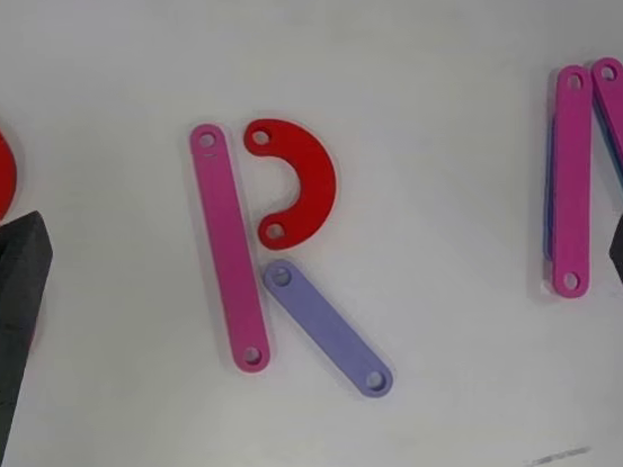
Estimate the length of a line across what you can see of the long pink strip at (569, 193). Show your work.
True size ≈ 13.1 cm
Edge pixels: (569, 297), (571, 66)
Size in pixels = √((571 - 569)² + (297 - 66)²) = 231 px
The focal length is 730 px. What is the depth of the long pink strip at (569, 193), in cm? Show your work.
Depth = focal length · true size / size in pixels = 730 · 13.1 / 231 = 41.4 cm
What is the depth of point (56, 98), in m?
0.373
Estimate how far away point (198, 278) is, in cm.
36.8
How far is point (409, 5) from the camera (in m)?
0.409
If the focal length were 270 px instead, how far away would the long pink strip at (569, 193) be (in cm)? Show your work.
Depth = focal length · true size / size in pixels = 270 · 13.1 / 231 = 15.3 cm
